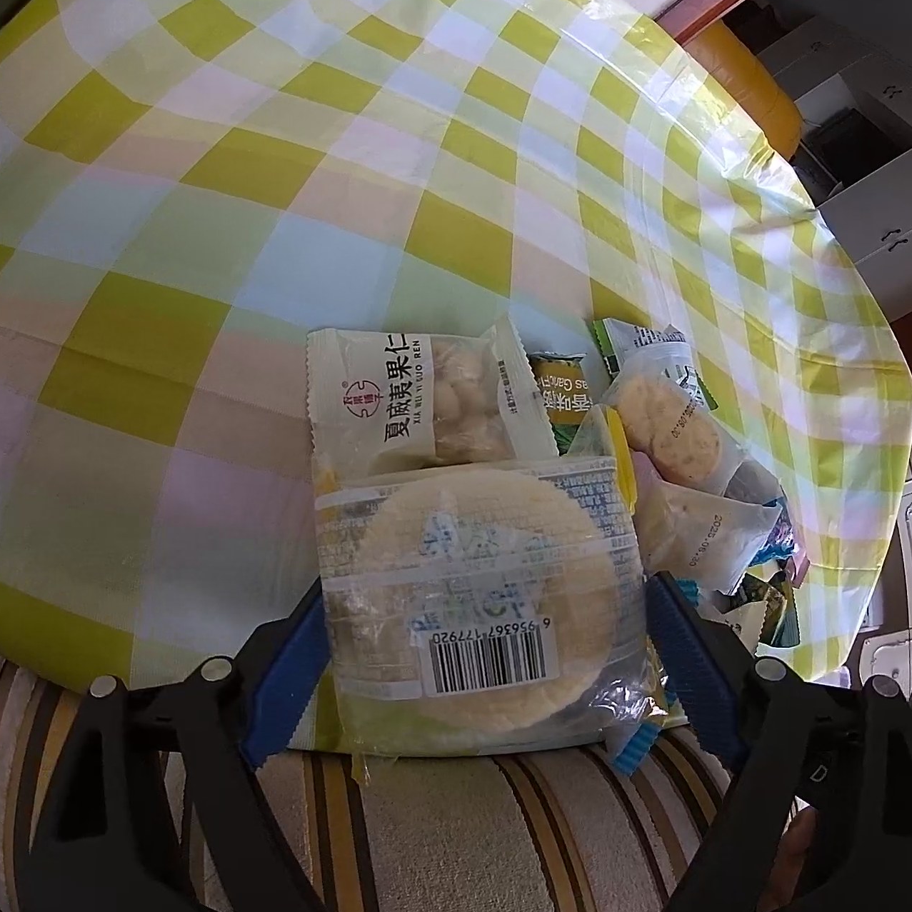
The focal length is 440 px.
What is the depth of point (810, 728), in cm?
5.0
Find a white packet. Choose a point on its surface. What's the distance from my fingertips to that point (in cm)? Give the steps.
Where the fingertips would meet: pixel (494, 580), depth ~ 13.1 cm
White packet: pixel (392, 401), depth ~ 13.9 cm
Ahead = object depth - fingertip depth = 13.9 - 13.1 = 0.8 cm
Right of the fingertips ~ -3.3 cm
Down from the fingertips ~ -5.6 cm
Total distance = sqrt(ahead**2 + right**2 + down**2) = sqrt(0.8**2 + (-3.3)**2 + (-5.6)**2) = 6.5 cm
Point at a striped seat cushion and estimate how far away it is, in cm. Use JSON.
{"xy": [547, 835], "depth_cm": 10.1}
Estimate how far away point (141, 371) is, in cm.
10.3
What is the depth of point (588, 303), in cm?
23.8
